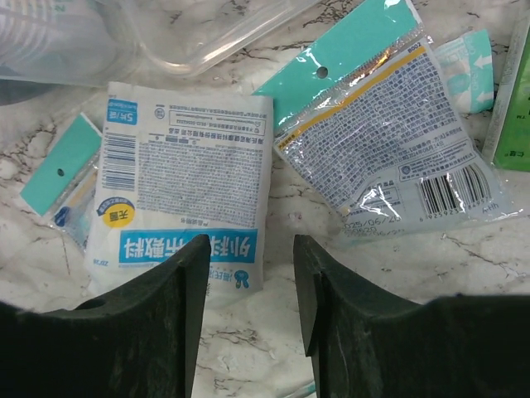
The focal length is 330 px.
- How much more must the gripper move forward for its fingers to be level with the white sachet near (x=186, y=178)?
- About 0.027 m.
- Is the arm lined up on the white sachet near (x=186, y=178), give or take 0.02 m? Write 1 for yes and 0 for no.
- 0
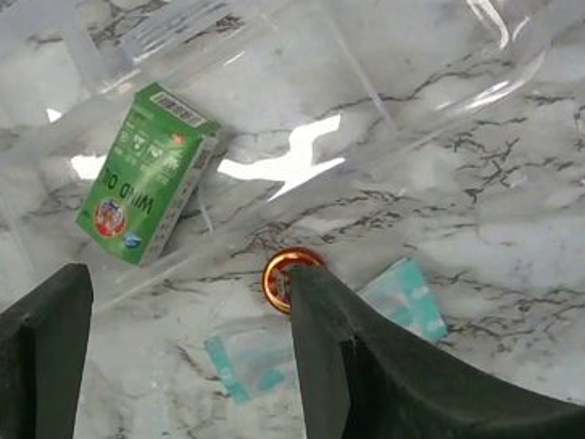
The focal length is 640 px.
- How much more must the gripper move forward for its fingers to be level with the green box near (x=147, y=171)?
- About 0.077 m.
